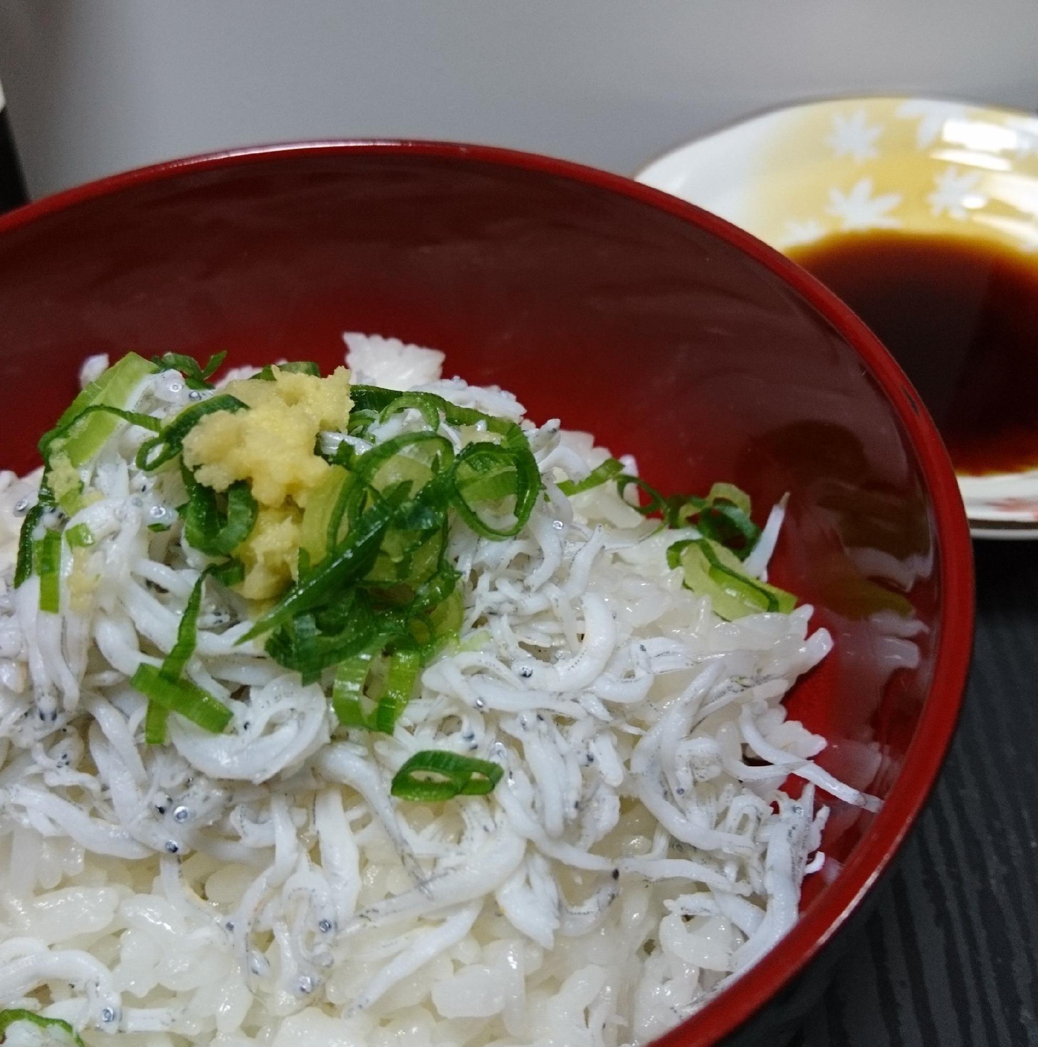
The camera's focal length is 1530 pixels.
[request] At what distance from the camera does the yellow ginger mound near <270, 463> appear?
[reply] 0.176 meters
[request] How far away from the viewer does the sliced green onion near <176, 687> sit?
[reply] 0.177 meters
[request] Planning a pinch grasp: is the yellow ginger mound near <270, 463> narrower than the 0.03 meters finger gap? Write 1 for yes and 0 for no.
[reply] 1
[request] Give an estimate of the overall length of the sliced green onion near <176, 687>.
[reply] 0.021 meters
